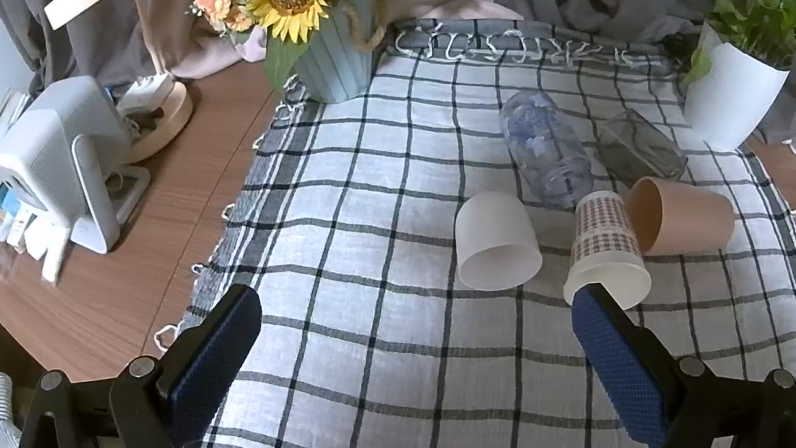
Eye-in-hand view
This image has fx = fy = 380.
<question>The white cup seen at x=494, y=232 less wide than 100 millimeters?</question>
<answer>yes</answer>
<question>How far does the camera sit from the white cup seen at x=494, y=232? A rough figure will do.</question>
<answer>The white cup seen at x=494, y=232 sits about 283 millimeters away.</answer>
